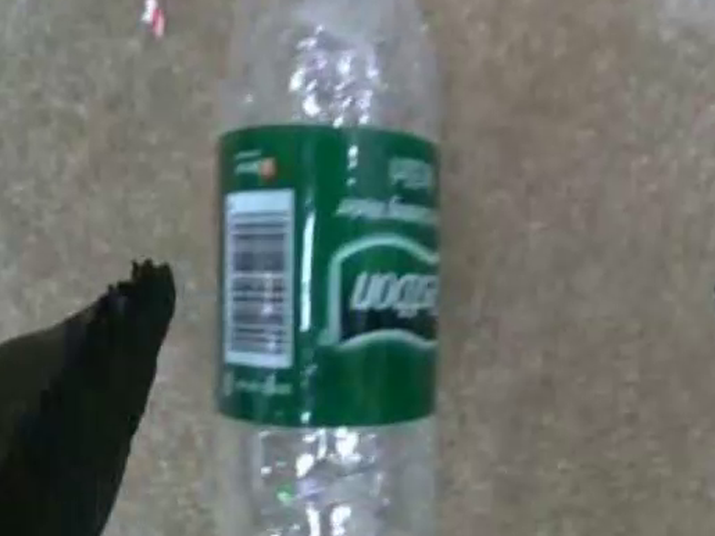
**Question:** the depth at the spot at pixel x=54, y=307?
**Answer:** 223 mm.

**Question:** Work out how much farther the spot at pixel x=308, y=188 lies from the camera than the spot at pixel x=86, y=451 does.
**Answer:** 70 mm.

**Question:** Which is farther out, the spot at pixel x=458, y=34 or the spot at pixel x=64, y=372?
**Answer:** The spot at pixel x=458, y=34.

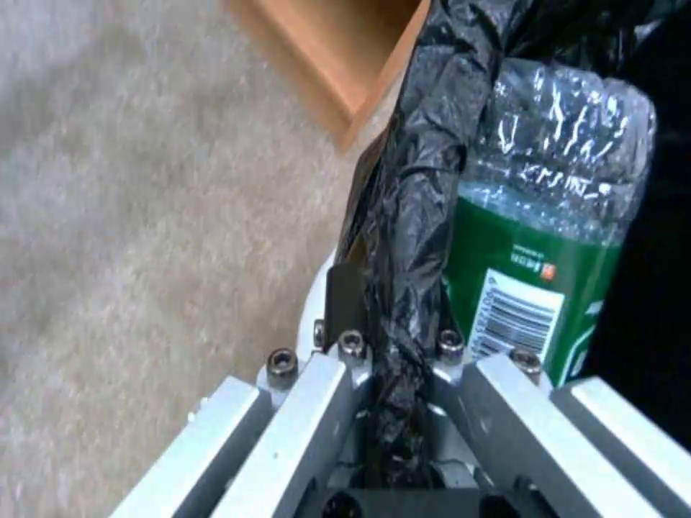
**Question:** the depth at the spot at pixel x=81, y=475?
**Answer:** 327 mm.

**Question:** Which is farther out, the spot at pixel x=169, y=74 or the spot at pixel x=212, y=434?
**Answer:** The spot at pixel x=169, y=74.

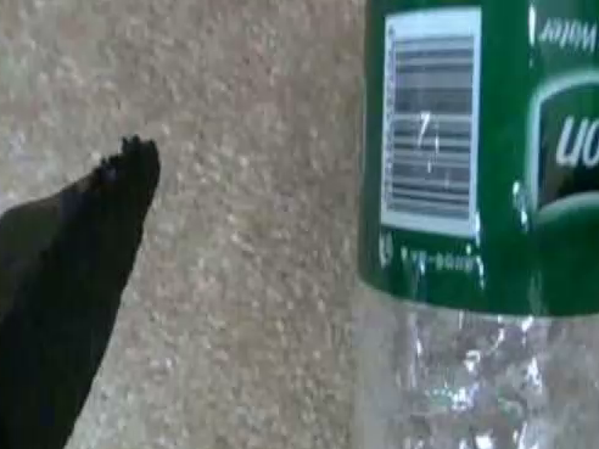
**Question:** the depth at the bottle at pixel x=497, y=150?
**Answer:** 106 mm.

**Question:** Which is farther out, the spot at pixel x=475, y=0 or the spot at pixel x=229, y=295?
**Answer:** The spot at pixel x=229, y=295.

